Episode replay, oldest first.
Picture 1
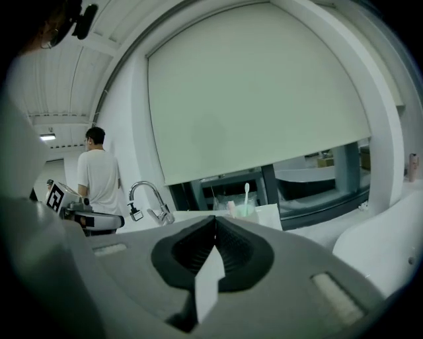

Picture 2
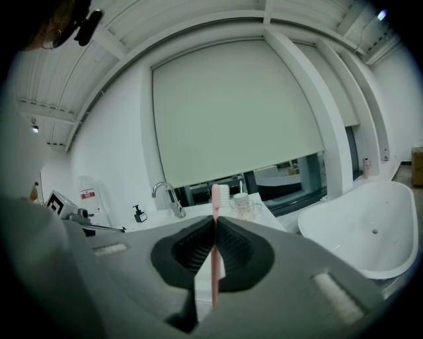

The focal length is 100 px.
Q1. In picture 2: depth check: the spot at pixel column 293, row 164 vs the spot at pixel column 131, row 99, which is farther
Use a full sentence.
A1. Checking the spot at pixel column 293, row 164 against the spot at pixel column 131, row 99, the farther from the camera turns out to be the spot at pixel column 293, row 164.

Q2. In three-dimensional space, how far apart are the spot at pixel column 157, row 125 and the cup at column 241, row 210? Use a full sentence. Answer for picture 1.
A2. A straight line from the spot at pixel column 157, row 125 to the cup at column 241, row 210 would be 89 centimetres long.

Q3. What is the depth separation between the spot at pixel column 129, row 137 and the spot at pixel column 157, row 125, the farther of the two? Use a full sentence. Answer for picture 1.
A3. Compared with the spot at pixel column 129, row 137, the spot at pixel column 157, row 125 is farther from the lens by 11 centimetres.

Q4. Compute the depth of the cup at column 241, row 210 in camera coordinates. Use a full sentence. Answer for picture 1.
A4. The estimated depth of the cup at column 241, row 210 from the camera is 30 centimetres.

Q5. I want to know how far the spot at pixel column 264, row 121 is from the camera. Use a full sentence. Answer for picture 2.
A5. The spot at pixel column 264, row 121 has a depth from the camera of 75 centimetres.

